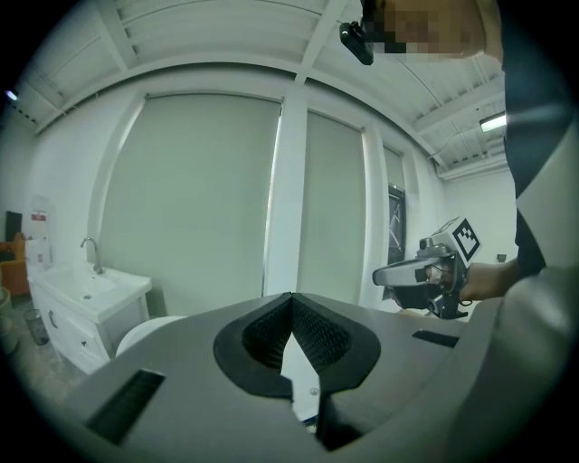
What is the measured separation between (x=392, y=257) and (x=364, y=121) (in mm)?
1919

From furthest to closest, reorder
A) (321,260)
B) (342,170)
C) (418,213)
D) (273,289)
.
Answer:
(418,213) → (342,170) → (321,260) → (273,289)

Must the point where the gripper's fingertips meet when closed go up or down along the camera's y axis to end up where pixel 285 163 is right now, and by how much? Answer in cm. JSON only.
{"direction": "up", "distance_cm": 57.0}

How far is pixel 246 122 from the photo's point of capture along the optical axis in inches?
42.37

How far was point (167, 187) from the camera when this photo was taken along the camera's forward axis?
0.87 metres

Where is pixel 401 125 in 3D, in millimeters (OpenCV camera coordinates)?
(1577, -1481, 1346)

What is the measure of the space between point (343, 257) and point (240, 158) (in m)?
1.33

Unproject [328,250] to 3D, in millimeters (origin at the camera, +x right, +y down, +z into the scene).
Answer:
(362, 213, 1265)

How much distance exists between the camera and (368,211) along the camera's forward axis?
1.42m

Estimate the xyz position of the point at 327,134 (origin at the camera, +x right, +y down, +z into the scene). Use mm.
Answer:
(408, -1063, 1334)

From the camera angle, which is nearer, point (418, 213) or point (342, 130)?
point (342, 130)

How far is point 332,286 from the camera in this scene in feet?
4.14

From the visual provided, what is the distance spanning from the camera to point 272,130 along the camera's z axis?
1.15m

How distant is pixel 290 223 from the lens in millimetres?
993

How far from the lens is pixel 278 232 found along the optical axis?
958 millimetres

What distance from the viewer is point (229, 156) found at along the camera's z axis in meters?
1.03

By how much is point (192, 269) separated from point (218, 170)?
2.710ft

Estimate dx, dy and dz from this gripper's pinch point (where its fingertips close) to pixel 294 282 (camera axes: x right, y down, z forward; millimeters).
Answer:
(20, 346, 861)

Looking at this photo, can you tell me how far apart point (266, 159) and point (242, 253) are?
2.721 feet

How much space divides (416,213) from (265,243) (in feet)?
7.15

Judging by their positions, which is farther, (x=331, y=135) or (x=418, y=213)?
(x=418, y=213)

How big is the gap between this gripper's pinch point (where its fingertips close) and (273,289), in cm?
90.7

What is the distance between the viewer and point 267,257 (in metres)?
0.98

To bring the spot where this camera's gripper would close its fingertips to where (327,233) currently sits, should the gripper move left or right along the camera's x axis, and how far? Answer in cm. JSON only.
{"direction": "right", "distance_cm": 34.5}

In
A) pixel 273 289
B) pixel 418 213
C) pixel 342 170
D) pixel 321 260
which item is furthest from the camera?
pixel 418 213

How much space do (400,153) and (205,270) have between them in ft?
10.21

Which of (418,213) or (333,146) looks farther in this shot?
(418,213)
